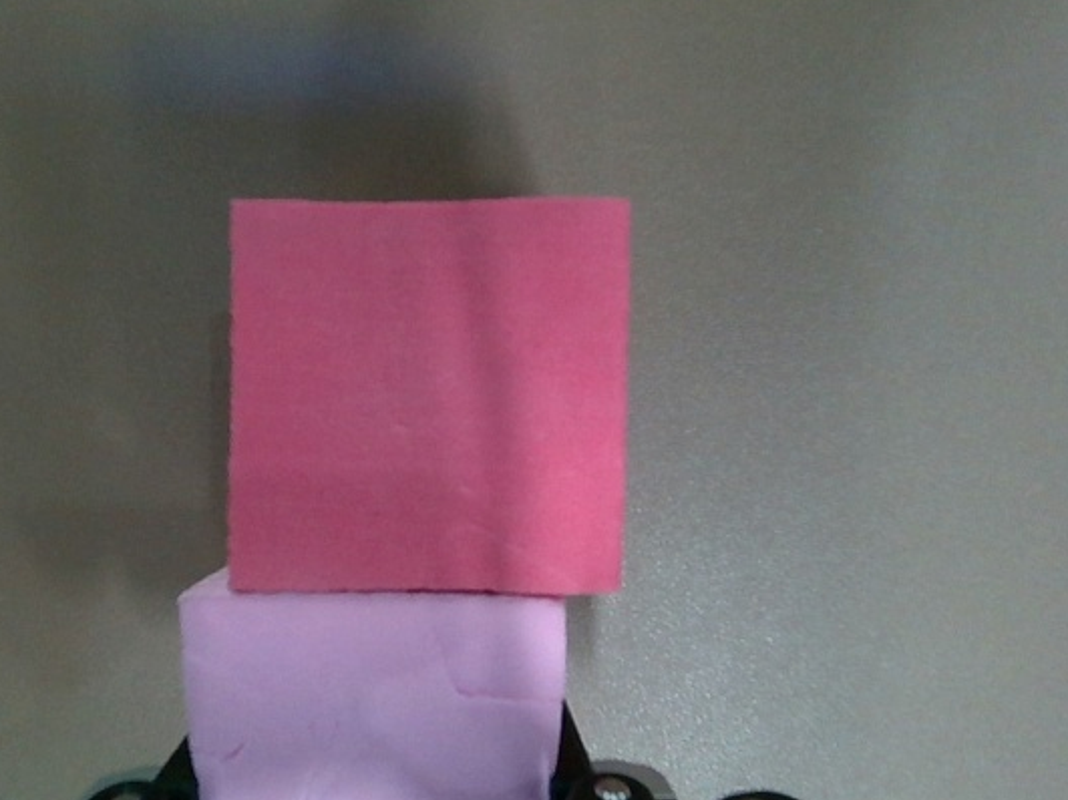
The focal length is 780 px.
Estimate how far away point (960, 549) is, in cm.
17.1
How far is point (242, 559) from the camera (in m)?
0.116
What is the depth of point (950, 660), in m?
0.172
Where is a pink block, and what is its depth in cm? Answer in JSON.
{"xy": [429, 352], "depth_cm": 11.5}
